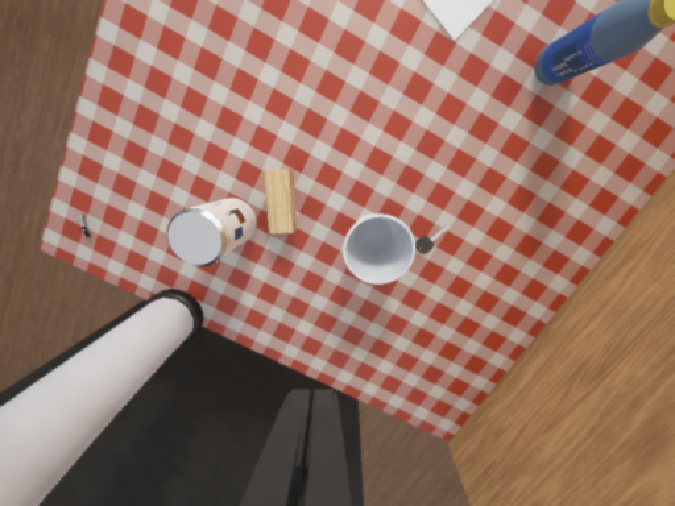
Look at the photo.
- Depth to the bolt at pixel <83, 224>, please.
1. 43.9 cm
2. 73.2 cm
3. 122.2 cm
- 1
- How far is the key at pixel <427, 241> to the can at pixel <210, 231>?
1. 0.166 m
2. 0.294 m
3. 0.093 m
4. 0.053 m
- 2
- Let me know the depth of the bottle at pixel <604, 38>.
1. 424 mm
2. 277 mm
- 2
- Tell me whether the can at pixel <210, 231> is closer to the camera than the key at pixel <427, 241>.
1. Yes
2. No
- 1
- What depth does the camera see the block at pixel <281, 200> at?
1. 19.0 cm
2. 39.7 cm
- 2
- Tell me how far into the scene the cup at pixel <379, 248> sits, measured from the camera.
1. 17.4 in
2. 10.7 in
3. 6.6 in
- 1
